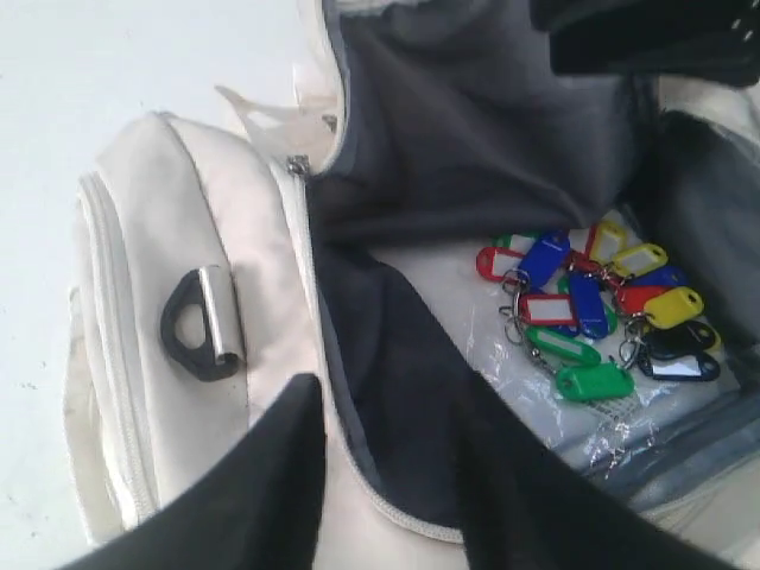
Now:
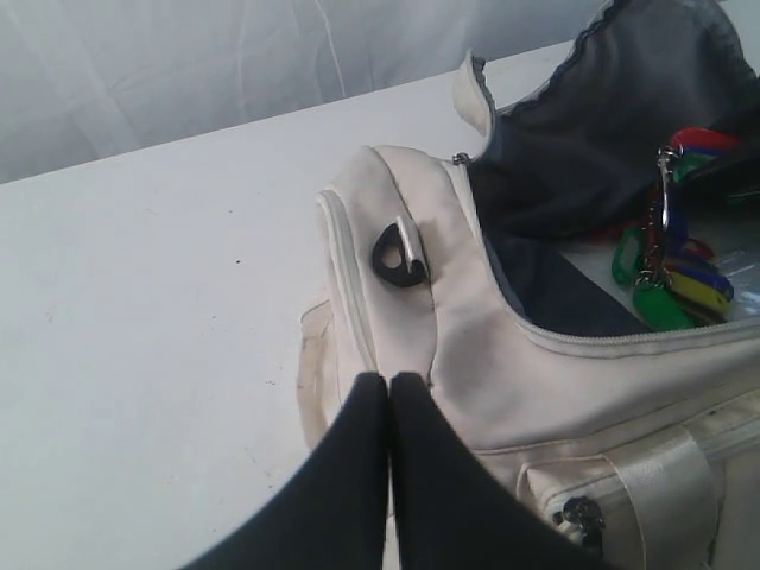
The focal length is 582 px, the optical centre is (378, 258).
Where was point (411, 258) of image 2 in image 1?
[220, 349]
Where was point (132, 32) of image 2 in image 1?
out of view
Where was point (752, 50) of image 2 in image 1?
out of view
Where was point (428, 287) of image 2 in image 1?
[242, 375]
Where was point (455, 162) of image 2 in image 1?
[290, 171]
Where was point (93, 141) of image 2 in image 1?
out of view
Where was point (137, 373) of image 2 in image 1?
out of view
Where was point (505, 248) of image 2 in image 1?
[345, 298]
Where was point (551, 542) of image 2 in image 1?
on the gripper
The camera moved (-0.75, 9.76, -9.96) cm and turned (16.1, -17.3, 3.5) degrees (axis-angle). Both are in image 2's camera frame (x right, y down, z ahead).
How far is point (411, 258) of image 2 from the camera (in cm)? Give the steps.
Match in image 1: (220, 349)
Lens distortion: small
With the camera's turn undone = (220, 349) rotated by (-16.1, 17.3, -3.5) degrees = (406, 529)
Parallax in y = 529 - 258 = 271 px
Pixels from centre = 529 - 258 = 271 px
Depth = (focal length * move down - pixels from centre * move ahead) / parallax = (582 * 9.76 - 271 * (-9.96)) / 271 = (5680.32 - (-2699.16)) / 271 = 8379.48 / 271 = 30.9 cm
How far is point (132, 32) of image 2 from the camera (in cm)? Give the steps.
Match in image 1: out of view, so can't triangulate
Depth: about 77.7 cm
